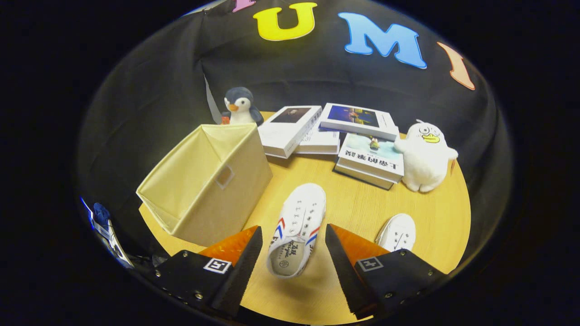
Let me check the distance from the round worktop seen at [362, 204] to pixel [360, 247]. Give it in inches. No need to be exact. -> 10 inches
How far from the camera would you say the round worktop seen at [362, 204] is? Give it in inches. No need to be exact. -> 12 inches
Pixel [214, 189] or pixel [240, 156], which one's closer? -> pixel [214, 189]
